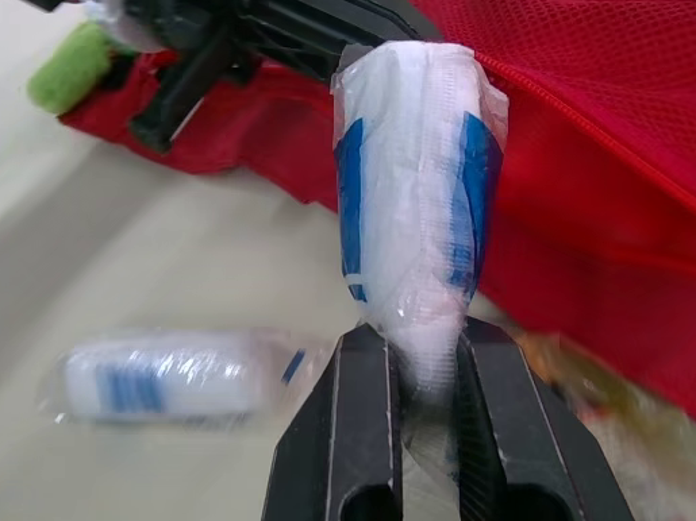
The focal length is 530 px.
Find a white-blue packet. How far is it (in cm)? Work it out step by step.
Pixel: (415, 184)
Edges: (343, 260), (483, 260)
Apparent size = 483 - 343 = 140 px
True size ≈ 2.5 cm
Depth = focal length × true size / apparent size = 530 × 2.5 / 140 = 9.5 cm
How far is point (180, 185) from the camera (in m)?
0.23
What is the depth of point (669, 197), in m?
0.14
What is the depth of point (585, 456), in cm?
6.2
